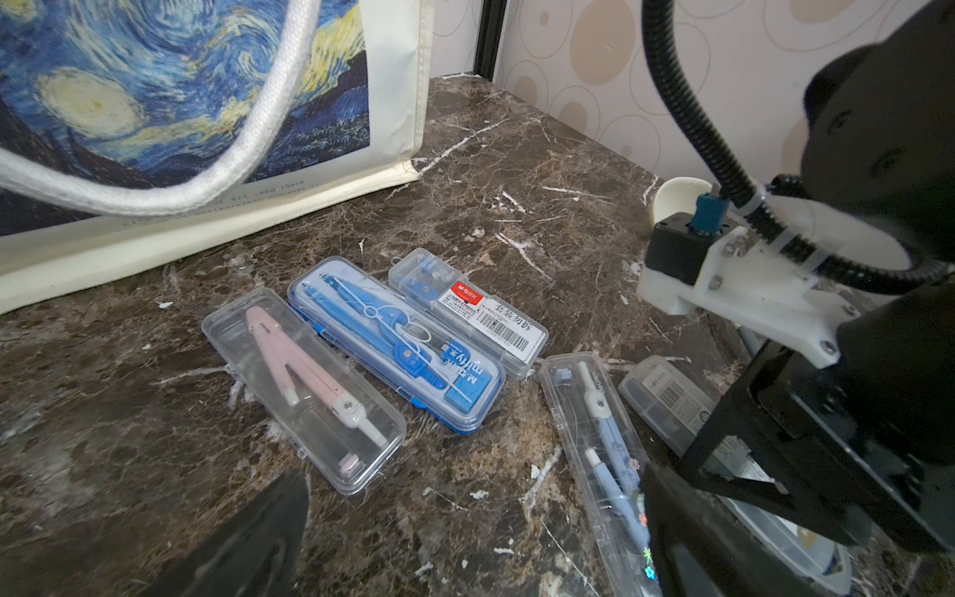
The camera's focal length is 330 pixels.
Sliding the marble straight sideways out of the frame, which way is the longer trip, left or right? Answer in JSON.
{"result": "right"}

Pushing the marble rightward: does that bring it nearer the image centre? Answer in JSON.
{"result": "yes"}

